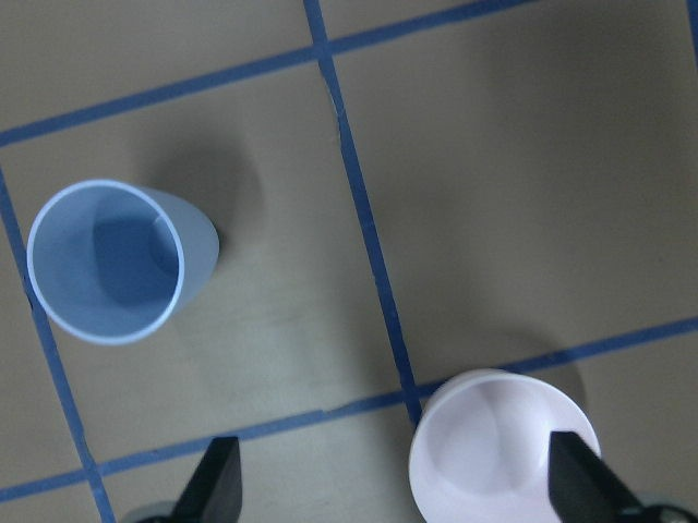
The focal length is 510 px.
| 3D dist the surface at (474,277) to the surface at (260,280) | 5.9 in |
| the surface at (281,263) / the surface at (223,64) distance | 5.4 in |
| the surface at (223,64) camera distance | 13.2 in |
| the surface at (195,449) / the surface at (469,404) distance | 7.9 in |
